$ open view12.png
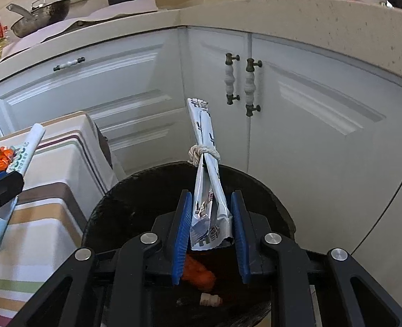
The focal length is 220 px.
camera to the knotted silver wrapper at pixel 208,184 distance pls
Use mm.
127
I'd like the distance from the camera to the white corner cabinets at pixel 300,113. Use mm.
312
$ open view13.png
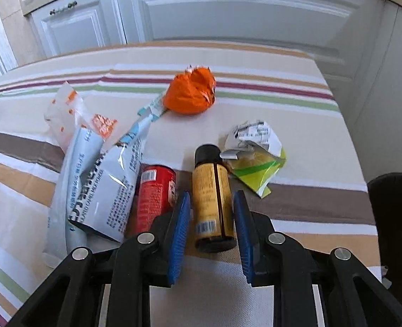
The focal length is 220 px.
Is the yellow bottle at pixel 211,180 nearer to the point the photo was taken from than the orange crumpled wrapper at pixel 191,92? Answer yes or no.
Yes.
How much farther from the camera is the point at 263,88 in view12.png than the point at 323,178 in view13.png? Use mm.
237
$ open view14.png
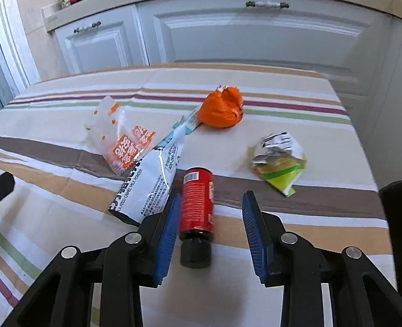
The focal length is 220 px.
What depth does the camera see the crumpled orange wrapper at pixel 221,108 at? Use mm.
203
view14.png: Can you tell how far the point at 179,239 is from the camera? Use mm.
136
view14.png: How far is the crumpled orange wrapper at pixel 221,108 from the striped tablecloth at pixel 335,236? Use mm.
150
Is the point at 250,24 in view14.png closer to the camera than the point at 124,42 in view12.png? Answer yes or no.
Yes.
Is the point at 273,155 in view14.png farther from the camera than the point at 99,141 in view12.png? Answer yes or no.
No.
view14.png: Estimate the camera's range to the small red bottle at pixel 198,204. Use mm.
144
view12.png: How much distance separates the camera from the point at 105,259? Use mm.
72
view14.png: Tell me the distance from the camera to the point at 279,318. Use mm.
101
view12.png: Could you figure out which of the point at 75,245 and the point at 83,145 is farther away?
point at 83,145
